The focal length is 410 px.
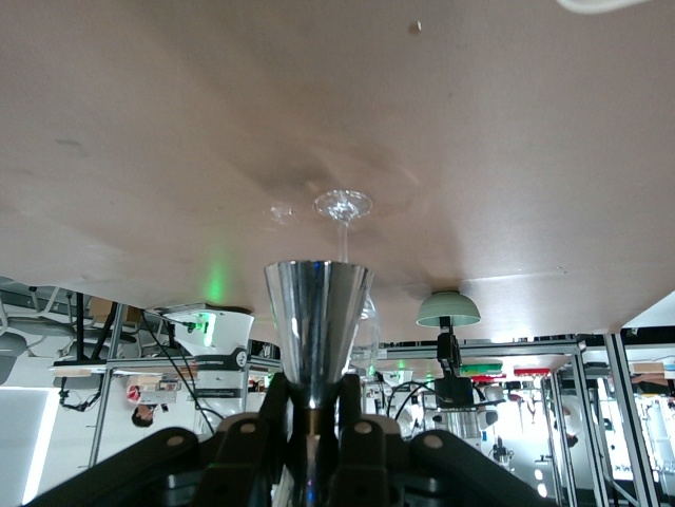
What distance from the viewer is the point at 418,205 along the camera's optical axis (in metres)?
0.481

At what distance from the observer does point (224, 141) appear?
36.1 centimetres

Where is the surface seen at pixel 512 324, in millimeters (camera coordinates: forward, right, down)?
(1223, 514, 200)

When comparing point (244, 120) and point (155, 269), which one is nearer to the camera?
point (244, 120)

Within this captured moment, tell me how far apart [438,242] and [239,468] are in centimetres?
52.9

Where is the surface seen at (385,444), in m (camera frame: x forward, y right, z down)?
(0.113, 0.012, 0.051)

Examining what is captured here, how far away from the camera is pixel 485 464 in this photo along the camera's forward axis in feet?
0.333

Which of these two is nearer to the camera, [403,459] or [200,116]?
[403,459]

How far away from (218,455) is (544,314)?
1140 mm

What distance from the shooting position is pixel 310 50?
10.48 inches

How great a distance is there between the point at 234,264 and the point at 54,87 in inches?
16.42

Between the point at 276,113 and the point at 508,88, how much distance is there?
177mm

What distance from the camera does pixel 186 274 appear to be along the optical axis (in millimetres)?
745

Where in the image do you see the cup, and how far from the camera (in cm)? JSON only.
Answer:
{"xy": [317, 318], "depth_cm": 13.4}

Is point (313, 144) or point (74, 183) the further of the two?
point (74, 183)

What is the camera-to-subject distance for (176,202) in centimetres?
47.2

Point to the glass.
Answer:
(344, 204)

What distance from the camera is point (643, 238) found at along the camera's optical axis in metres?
0.570

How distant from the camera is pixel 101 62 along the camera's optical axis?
0.276 metres
